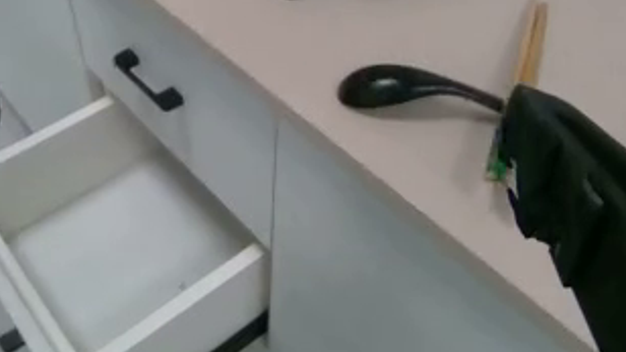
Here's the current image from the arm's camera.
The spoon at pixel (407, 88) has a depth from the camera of 17.8 in.
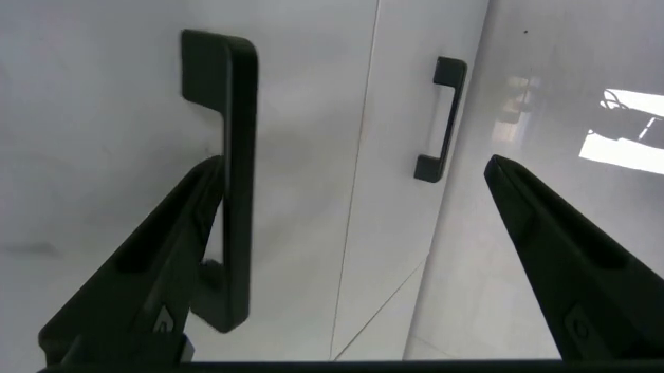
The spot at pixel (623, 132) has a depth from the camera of 15.0 in.
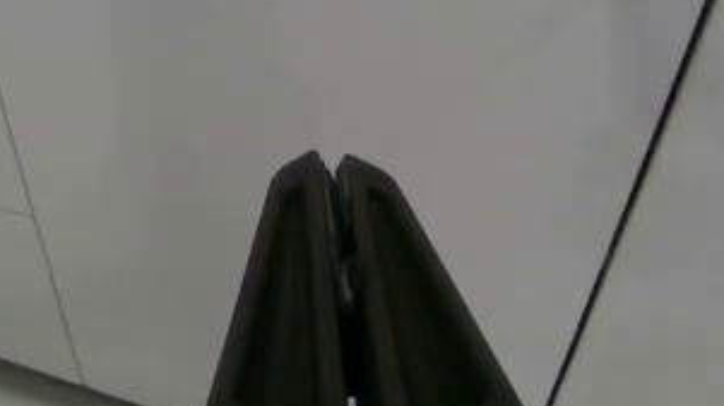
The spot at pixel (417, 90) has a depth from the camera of 15.4 in.
